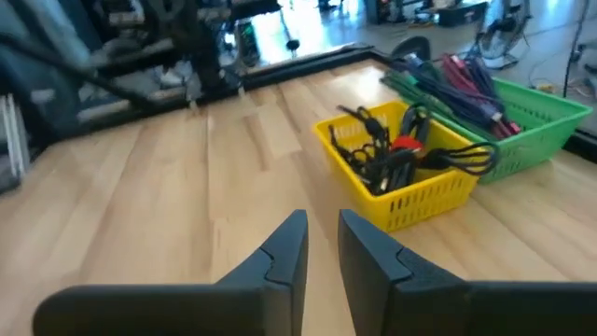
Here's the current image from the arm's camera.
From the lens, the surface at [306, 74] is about 689 millimetres away.
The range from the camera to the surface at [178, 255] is 301 millimetres.
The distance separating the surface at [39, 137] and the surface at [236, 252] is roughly 594 millimetres.
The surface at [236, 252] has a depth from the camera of 290 millimetres.
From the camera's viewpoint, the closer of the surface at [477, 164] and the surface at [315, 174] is the surface at [477, 164].
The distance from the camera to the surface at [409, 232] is 271 millimetres.
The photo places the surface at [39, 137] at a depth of 619 millimetres.
